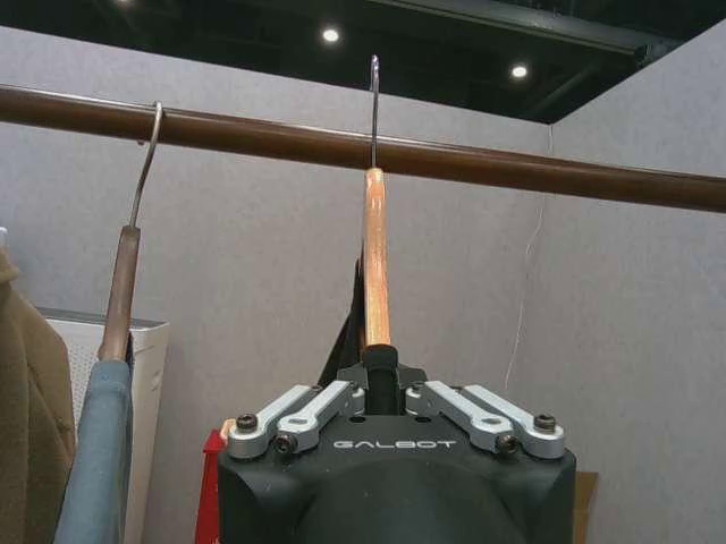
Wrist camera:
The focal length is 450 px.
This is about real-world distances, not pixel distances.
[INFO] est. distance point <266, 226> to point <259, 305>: 198 mm
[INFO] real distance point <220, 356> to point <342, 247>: 405 mm
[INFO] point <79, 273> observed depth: 1066 mm
